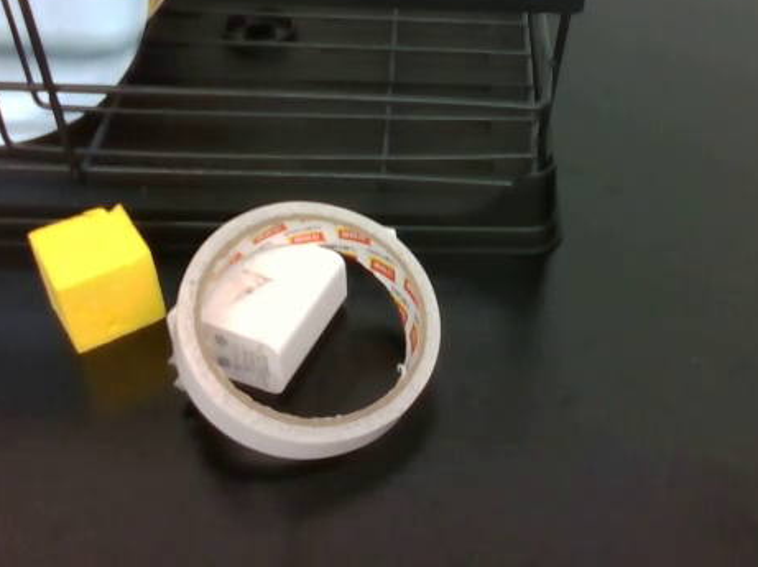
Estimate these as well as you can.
**The tape roll width? No need to be exact.**
9 cm

**Compare the yellow cube with the rack: which one is closer to the camera?**
the yellow cube

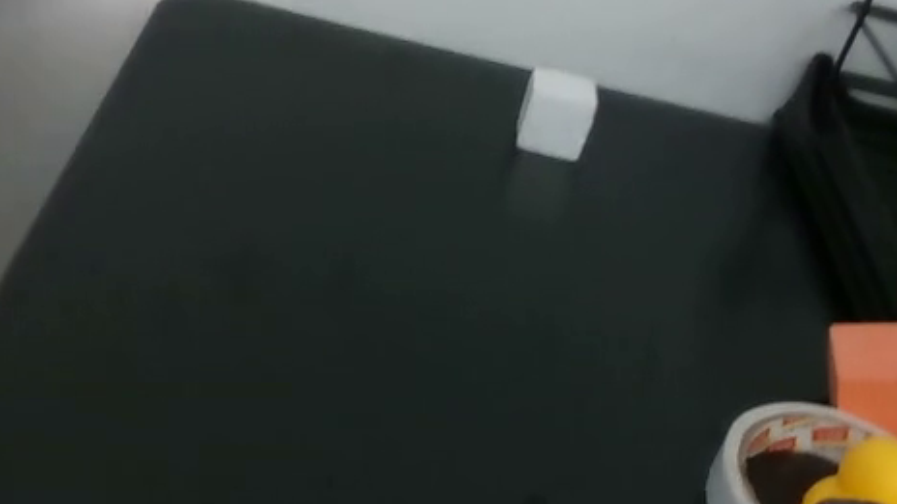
**The white cube width? No need to be exact.**
4 cm

